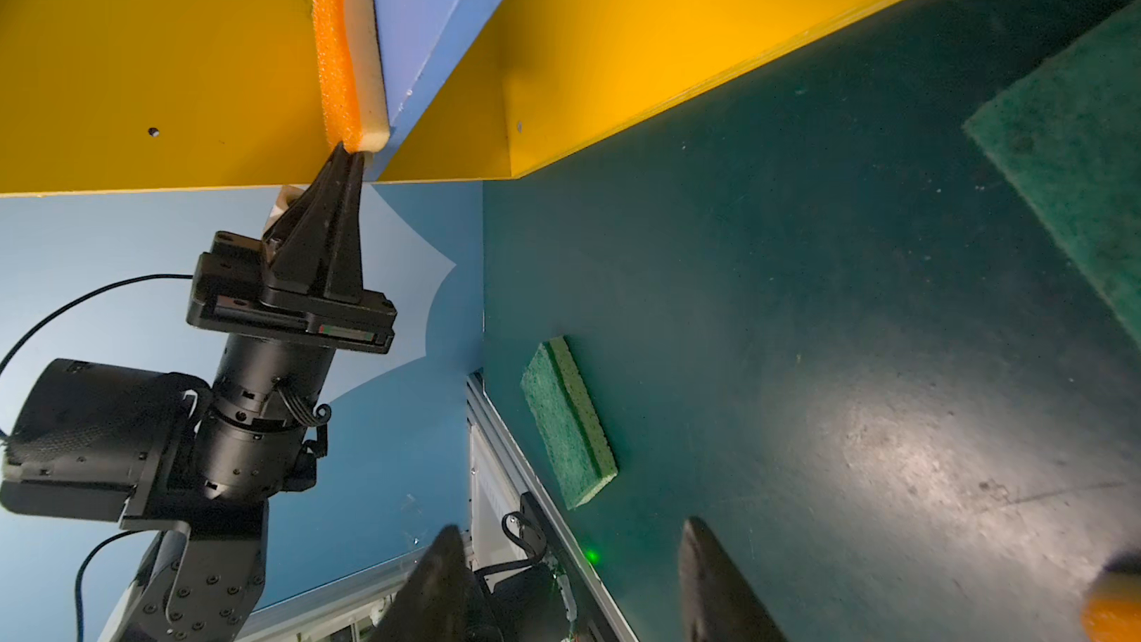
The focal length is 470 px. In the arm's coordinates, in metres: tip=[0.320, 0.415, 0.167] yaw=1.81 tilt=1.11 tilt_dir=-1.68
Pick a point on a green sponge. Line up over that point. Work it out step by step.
Green sponge: at (551, 382)
Where the gripper would land: (943, 392)
Offset right in the image ~ -0.262 m
Offset up in the image ~ -0.081 m (measured parallel to the ground, though from here the point appears above the landing spot)
Image right, in the arm's axes = (cos(yaw), sin(yaw)) = (cos(1.81), sin(1.81)) = (-0.237, 0.972)
Image up, in the arm's axes = (-sin(yaw), cos(yaw)) = (-0.972, -0.237)
Move = offset right * image right + offset up * image up = -0.262 * (-0.237, 0.972) + (-0.081) * (-0.972, -0.237) = (0.141, -0.235) m
Goal = tip + move = (0.320, 0.415) + (0.141, -0.235) = (0.461, 0.180) m
Distance to move = sqrt(0.141**2 + (-0.235)**2) = 0.274 m
Lined up before the move (within 0.02 m)? 0.274 >= 0.02, so no
